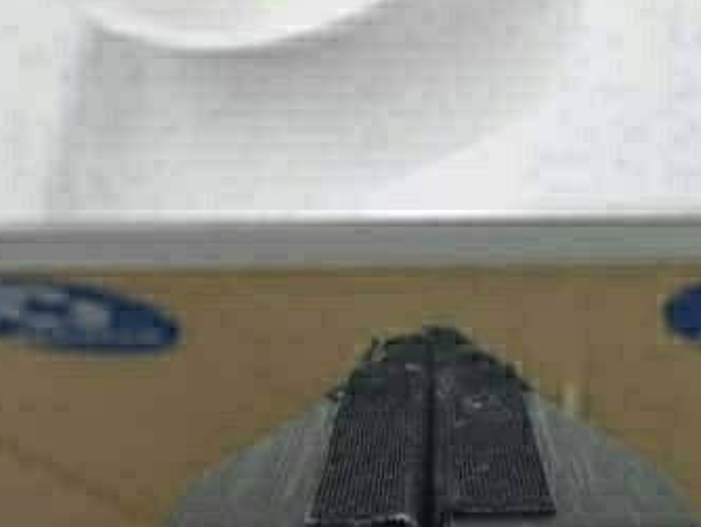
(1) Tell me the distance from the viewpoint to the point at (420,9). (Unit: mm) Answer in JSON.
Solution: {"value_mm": 404}
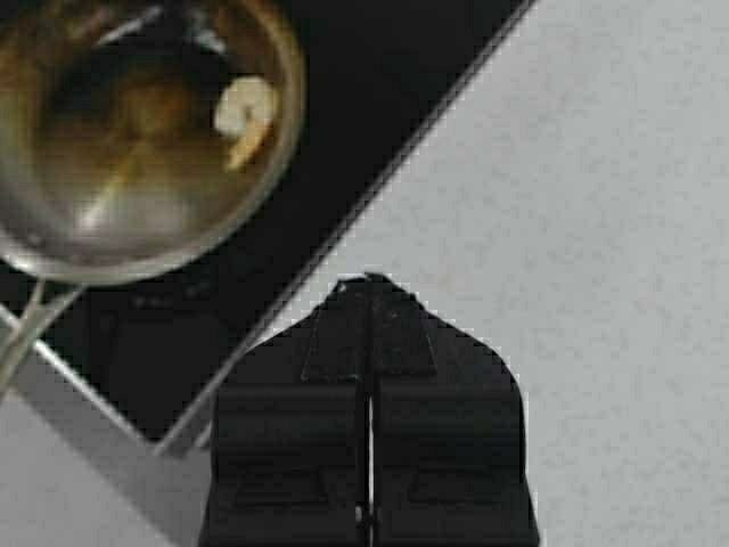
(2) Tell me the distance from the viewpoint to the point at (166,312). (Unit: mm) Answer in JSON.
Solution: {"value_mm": 422}
